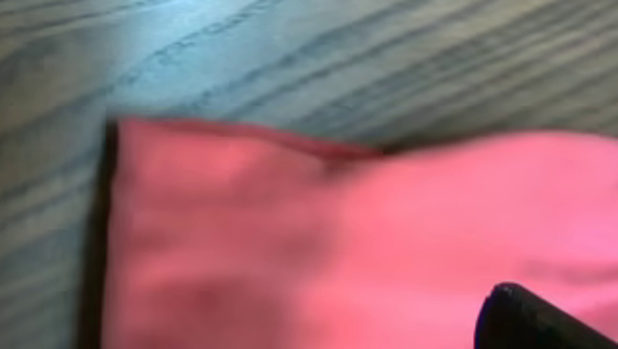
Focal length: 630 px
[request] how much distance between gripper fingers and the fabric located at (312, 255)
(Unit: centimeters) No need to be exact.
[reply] 10
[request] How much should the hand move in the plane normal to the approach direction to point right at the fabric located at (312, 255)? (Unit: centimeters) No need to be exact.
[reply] 3 to the right, 6 down
